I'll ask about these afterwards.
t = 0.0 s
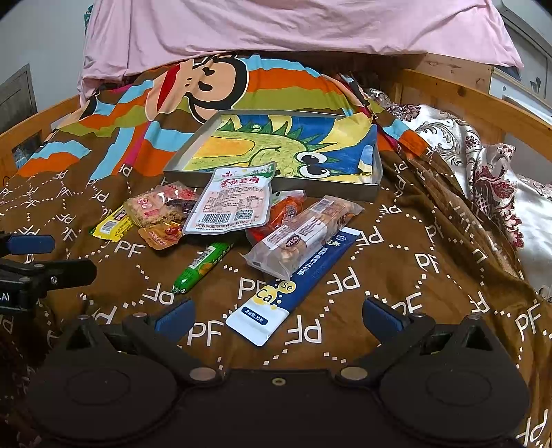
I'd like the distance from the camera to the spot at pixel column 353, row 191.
That's 343 millimetres.
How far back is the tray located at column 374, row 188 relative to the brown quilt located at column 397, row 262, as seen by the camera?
by 91 millimetres
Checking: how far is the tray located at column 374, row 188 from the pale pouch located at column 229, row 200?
Close to 194 millimetres.
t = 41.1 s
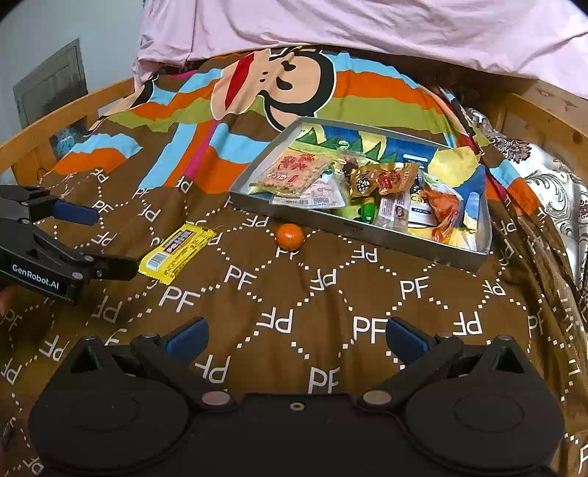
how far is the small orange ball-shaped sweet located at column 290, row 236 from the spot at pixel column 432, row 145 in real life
Around 320 millimetres, point to point.
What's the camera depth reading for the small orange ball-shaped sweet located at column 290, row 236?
Maybe 323 millimetres.
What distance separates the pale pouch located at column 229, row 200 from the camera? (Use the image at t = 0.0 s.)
Around 312 millimetres.
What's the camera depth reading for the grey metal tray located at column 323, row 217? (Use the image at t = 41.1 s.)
Around 328 millimetres.
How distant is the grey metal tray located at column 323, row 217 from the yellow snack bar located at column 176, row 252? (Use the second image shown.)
Looks like 180 millimetres.
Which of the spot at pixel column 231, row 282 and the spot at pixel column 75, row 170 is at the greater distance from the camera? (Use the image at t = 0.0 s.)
My answer is the spot at pixel column 75, row 170.
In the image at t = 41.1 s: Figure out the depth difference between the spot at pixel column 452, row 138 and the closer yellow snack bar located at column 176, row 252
By about 155 millimetres.
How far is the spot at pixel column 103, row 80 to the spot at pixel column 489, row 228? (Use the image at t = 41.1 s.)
~1617 millimetres
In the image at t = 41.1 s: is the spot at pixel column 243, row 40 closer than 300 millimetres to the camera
No
